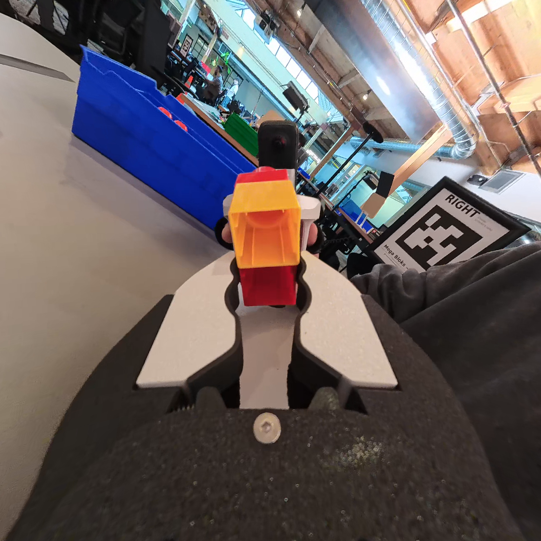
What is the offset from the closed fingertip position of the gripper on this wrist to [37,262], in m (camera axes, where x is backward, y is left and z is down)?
(-0.024, 0.170, 0.004)

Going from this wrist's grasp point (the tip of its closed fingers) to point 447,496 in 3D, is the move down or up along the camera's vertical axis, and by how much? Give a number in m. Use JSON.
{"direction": "down", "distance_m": 0.049}

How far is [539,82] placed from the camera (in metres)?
2.544

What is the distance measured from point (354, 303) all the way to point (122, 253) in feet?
0.749

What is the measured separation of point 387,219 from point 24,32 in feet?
18.056

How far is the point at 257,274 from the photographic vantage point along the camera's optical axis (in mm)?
126

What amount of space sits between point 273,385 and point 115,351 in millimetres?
198

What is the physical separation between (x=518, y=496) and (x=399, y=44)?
4147 mm

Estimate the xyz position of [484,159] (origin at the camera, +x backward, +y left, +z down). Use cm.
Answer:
(-366.6, -345.6, -179.5)

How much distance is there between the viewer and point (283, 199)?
4.12 inches

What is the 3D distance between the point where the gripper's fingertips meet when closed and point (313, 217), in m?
0.050

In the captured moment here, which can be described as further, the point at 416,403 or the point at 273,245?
the point at 273,245

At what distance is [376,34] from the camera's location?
305.8 centimetres

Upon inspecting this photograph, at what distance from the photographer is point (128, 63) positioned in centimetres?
273.7

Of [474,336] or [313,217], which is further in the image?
[474,336]

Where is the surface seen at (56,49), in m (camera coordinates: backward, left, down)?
(-0.502, 0.474, -0.489)

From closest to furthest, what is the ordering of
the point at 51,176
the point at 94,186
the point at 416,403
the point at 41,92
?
the point at 416,403
the point at 51,176
the point at 94,186
the point at 41,92

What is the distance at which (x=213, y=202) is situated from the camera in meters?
0.362

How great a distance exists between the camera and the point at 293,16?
494.4 cm

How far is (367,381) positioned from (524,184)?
16.633 feet

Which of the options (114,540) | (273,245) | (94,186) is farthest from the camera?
(94,186)

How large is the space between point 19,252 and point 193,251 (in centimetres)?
16.4

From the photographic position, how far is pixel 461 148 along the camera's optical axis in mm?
3473

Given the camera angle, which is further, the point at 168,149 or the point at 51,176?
the point at 168,149

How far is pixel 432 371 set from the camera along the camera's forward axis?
0.211 ft

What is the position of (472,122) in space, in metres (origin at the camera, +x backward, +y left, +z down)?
(-3.210, -2.859, -2.098)

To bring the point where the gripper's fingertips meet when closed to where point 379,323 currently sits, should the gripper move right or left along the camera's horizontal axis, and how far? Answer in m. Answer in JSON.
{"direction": "right", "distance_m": 0.039}
